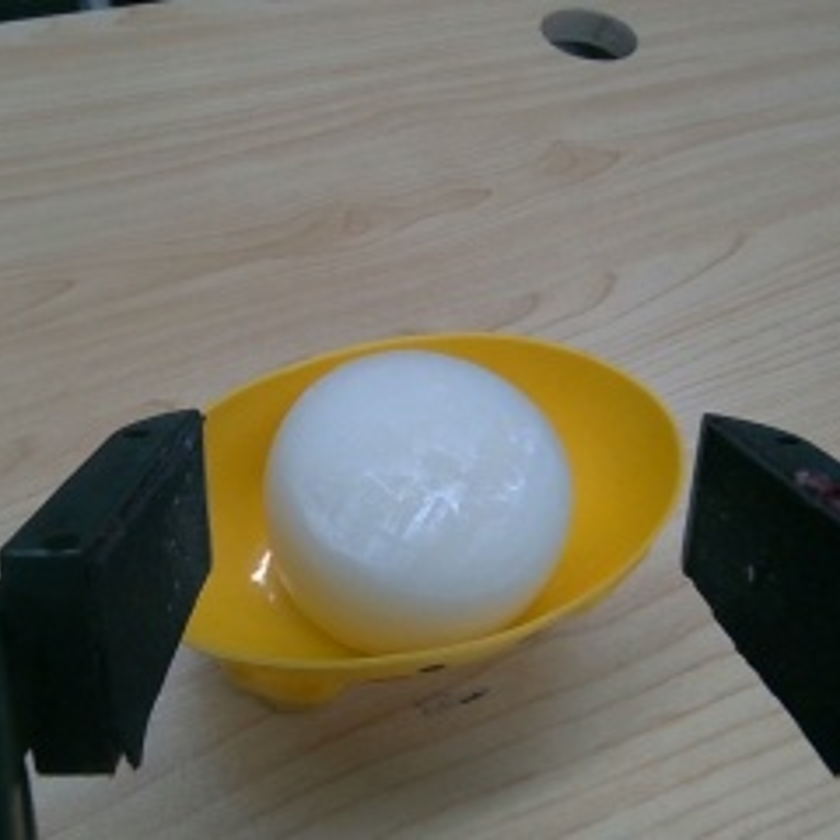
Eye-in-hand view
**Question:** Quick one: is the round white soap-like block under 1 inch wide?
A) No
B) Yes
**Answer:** A

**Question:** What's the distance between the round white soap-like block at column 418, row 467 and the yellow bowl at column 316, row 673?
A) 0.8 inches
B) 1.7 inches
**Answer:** B

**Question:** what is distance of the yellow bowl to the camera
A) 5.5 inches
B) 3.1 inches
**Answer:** A

